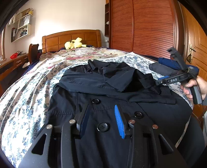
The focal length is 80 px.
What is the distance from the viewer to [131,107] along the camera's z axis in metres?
0.206

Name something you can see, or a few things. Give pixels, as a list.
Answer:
- black coat [116, 129]
- floral bedsheet [26, 103]

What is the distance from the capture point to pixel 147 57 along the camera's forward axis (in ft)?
2.553

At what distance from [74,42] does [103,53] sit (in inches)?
33.81

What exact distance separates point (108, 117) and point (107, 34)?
2138 mm

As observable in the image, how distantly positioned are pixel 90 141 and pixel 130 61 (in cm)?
72.3

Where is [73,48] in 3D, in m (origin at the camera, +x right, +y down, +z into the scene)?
(-0.600, -0.773, 1.421)

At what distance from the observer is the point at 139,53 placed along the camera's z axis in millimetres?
1019

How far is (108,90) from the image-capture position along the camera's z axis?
27.4 cm

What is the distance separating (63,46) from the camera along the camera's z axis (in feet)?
4.788

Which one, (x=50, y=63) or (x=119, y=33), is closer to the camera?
(x=50, y=63)

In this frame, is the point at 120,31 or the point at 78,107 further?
the point at 120,31

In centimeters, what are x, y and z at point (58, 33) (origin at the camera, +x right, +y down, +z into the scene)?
(-101.0, -119.7, 131.5)

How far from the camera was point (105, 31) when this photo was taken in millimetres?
1770

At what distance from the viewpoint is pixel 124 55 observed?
0.822 metres

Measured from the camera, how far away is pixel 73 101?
234mm

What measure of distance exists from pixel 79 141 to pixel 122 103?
0.156m

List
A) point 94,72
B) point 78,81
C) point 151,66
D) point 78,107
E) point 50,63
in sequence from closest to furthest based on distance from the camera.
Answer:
point 78,107 < point 78,81 < point 94,72 < point 151,66 < point 50,63
